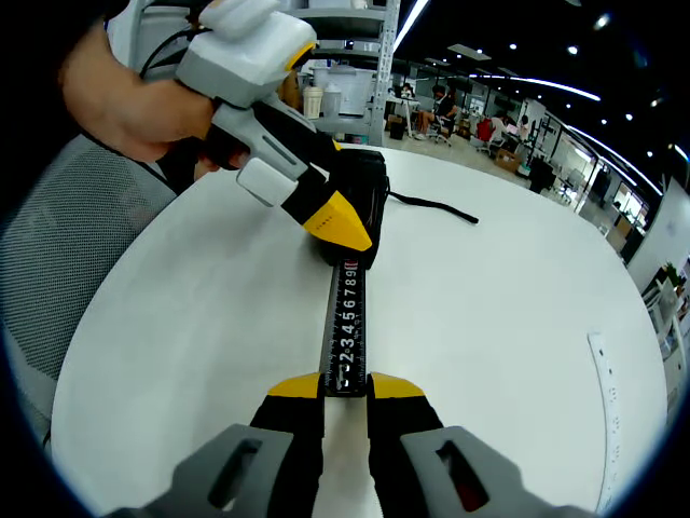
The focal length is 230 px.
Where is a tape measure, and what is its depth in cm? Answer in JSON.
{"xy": [343, 358], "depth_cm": 12.2}
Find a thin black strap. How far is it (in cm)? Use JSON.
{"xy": [408, 200], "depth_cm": 28.0}
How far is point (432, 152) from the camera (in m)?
3.014
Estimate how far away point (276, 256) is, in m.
0.196
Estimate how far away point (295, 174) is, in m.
0.113
